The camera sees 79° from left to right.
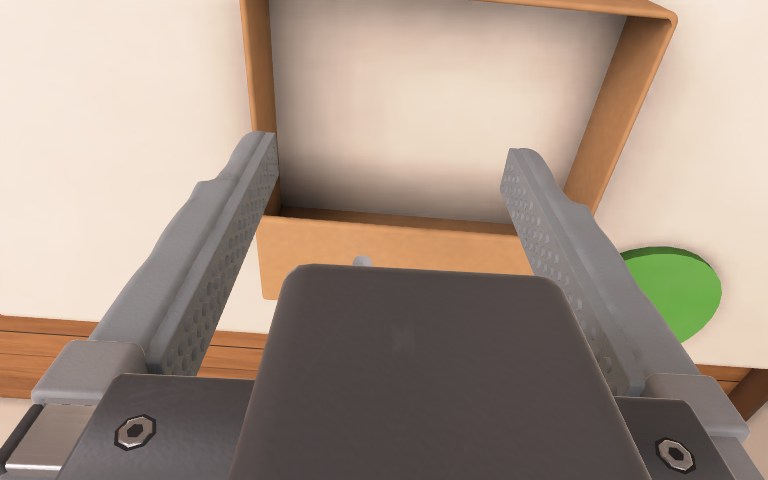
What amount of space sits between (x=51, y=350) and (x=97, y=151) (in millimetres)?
1810

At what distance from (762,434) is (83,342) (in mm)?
2177

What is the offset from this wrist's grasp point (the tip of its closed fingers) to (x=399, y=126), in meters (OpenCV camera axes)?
(0.006, -0.036, 0.096)

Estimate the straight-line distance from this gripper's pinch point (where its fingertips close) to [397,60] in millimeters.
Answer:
99

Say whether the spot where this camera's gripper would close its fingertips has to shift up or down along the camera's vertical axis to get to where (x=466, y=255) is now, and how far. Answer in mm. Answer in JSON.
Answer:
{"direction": "down", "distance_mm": 36}

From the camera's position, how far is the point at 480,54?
238 mm

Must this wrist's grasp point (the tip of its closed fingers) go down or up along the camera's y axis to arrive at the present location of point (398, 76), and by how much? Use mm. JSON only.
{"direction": "up", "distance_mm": 58}

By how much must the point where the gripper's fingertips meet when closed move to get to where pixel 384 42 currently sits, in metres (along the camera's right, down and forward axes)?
(-0.003, -0.072, 0.069)

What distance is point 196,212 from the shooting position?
0.376 ft

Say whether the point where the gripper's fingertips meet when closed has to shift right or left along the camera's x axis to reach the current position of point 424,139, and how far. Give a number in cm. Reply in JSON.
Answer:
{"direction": "right", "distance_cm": 2.1}

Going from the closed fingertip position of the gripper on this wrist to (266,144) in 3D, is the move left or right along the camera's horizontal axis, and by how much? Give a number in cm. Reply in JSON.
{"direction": "left", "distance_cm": 4.1}

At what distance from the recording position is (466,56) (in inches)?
9.39

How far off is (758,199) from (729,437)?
28.3cm

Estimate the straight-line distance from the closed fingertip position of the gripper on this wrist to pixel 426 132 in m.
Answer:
0.106

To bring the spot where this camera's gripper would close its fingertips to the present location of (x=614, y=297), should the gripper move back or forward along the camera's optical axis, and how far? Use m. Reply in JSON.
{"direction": "back", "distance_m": 0.068}

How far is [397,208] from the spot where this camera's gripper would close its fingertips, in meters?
0.131

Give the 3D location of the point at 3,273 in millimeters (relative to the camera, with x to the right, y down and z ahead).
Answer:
(-277, 24, 338)

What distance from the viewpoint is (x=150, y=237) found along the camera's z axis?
1.033 feet

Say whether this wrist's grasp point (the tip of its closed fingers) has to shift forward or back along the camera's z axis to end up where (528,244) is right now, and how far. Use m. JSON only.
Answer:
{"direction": "back", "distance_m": 0.031}

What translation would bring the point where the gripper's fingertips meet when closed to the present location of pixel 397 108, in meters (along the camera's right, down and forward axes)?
(0.005, -0.044, 0.090)
